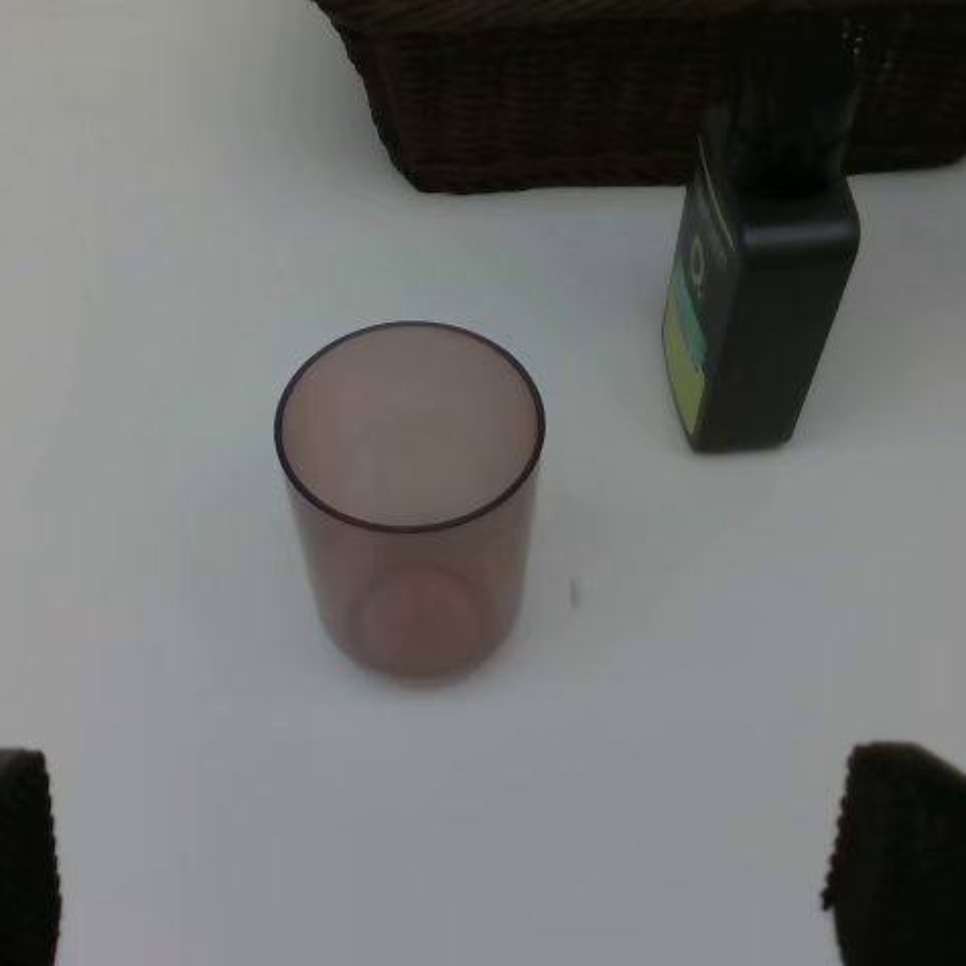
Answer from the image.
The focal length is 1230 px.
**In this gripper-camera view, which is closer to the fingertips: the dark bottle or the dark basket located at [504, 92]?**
the dark bottle

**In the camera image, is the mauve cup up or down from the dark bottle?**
down

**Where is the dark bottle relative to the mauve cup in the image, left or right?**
right

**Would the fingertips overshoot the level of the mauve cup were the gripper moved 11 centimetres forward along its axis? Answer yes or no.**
no

